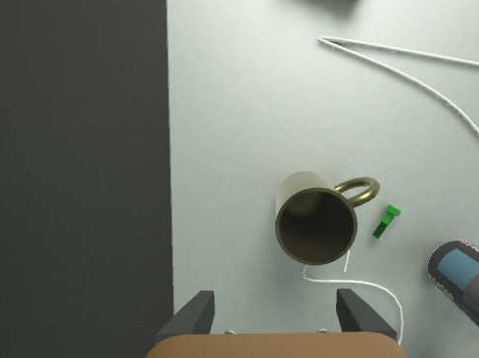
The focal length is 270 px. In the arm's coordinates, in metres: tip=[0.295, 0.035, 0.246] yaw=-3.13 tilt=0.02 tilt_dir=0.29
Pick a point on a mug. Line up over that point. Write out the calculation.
Mug: at (318, 216)
Spot straight below the gripper: (277, 211)
Error right in the picture ≈ 0.049 m
Error up in the picture ≈ -0.006 m
Picture right, in the arm's axes = (cos(yaw), sin(yaw)) = (cos(-3.13), sin(-3.13)) = (-1.000, -0.012)
Picture up, in the arm's axes = (-sin(yaw), cos(yaw)) = (0.012, -1.000)
Move = error right * picture right + error up * picture up = 0.049 * (-1.000, -0.012) + (-0.006) * (0.012, -1.000) = (-0.049, 0.005) m
Target = tip + move = (0.295, 0.035) + (-0.049, 0.005) = (0.246, 0.040) m
Length of the move = sqrt((-0.049)^2 + 0.005^2) = 0.049 m
Already lined up (within 0.02 m)? 0.049 >= 0.02, so no
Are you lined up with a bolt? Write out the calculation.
Bolt: at (386, 220)
Spot straight below the gripper: (277, 211)
Error right in the picture ≈ 0.125 m
Error up in the picture ≈ -0.008 m
Picture right, in the arm's axes = (cos(yaw), sin(yaw)) = (cos(-3.13), sin(-3.13)) = (-1.000, -0.012)
Picture up, in the arm's axes = (-sin(yaw), cos(yaw)) = (0.012, -1.000)
Move = error right * picture right + error up * picture up = 0.125 * (-1.000, -0.012) + (-0.008) * (0.012, -1.000) = (-0.125, 0.007) m
Target = tip + move = (0.295, 0.035) + (-0.125, 0.007) = (0.170, 0.042) m
Length of the move = sqrt((-0.125)^2 + 0.007^2) = 0.125 m
Lined up (within 0.02 m)? 0.125 >= 0.02, so no
